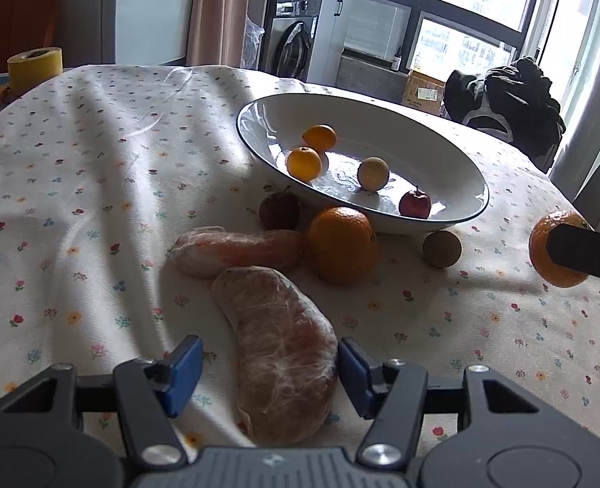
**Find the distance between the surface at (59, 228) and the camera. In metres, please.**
About 0.195 metres from the camera.

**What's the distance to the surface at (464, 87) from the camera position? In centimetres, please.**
Maybe 108.5 centimetres.

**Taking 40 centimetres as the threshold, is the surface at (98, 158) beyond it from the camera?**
no

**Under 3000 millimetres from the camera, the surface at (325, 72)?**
yes

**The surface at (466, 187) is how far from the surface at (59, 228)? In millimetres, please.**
Close to 298 millimetres.

